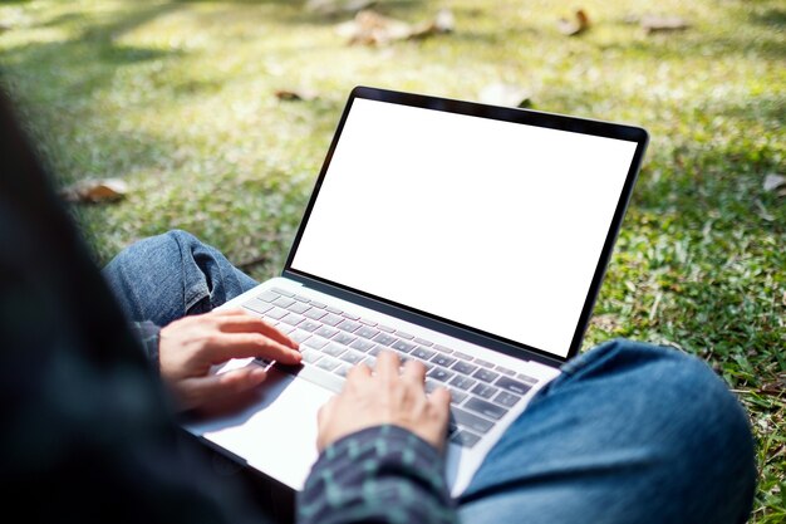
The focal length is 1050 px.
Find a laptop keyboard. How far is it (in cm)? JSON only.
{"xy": [371, 338], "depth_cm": 93.2}
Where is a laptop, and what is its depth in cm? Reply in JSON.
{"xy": [436, 268], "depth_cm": 96.0}
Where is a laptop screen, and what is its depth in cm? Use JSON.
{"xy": [466, 219], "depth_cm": 96.2}
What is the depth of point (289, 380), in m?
0.875
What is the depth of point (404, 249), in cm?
98.5
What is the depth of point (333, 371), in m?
0.885
